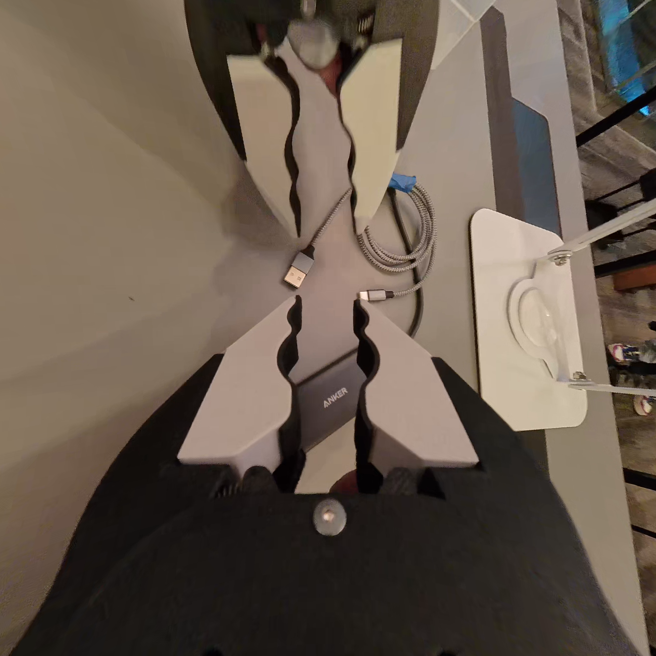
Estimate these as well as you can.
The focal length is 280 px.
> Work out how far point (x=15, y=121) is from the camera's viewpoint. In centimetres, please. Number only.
15
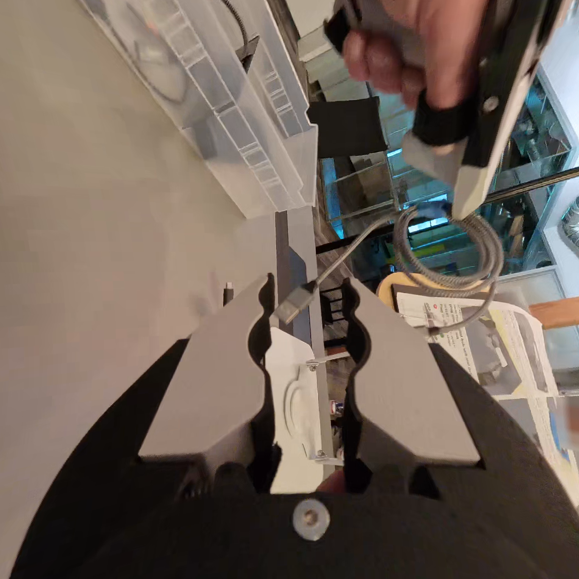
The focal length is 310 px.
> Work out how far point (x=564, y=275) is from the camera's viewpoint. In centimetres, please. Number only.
323
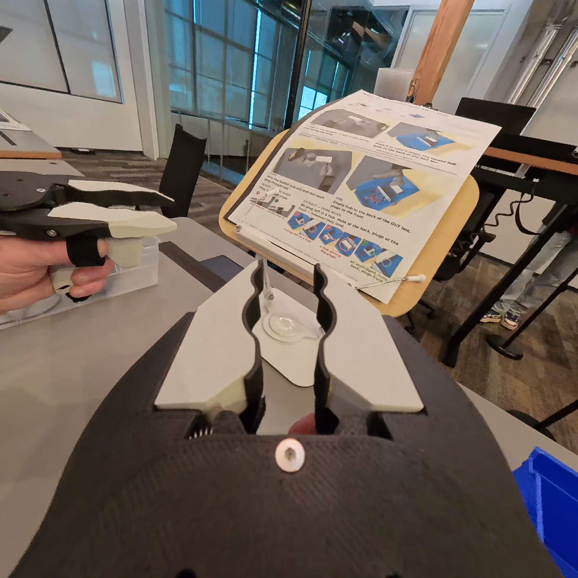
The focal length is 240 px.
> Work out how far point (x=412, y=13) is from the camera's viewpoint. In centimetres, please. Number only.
279
